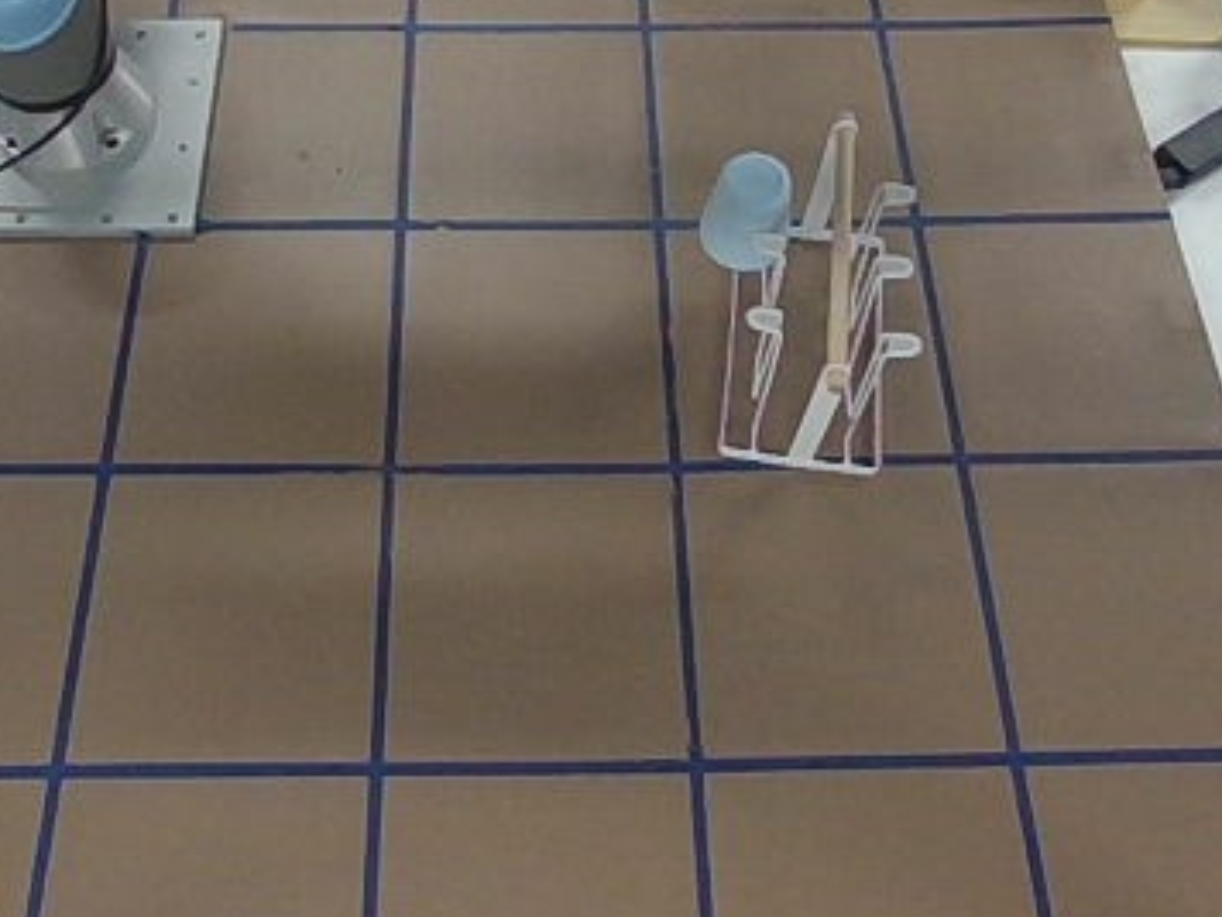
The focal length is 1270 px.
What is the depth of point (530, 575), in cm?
101.9
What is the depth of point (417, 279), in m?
1.153
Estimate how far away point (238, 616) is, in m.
1.003
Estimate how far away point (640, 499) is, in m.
1.047
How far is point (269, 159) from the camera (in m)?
1.221
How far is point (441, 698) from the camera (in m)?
0.971
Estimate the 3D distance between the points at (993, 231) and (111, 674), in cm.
85.4
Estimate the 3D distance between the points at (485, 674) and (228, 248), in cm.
45.8
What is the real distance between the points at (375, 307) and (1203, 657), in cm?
72.9
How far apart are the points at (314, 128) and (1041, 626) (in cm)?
78.2
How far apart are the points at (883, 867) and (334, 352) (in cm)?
59.4
